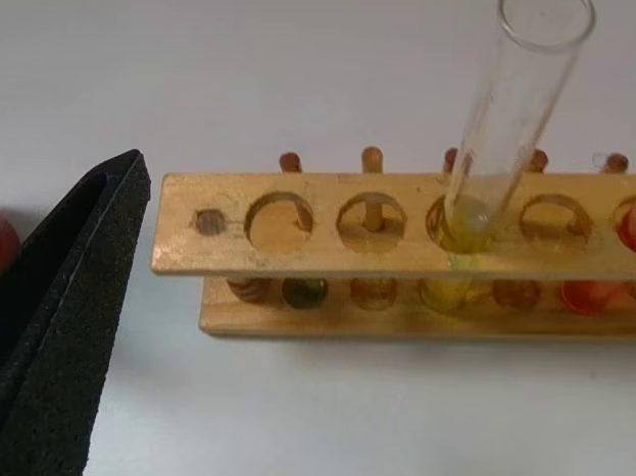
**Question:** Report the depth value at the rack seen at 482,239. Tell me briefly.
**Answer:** The depth of the rack seen at 482,239 is 7.9 inches.

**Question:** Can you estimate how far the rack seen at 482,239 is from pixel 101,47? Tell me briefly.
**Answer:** The vector from pixel 101,47 to the rack seen at 482,239 has a length of 10.6 inches.

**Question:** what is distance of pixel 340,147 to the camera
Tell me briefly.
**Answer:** Pixel 340,147 is at a depth of 13.1 inches.

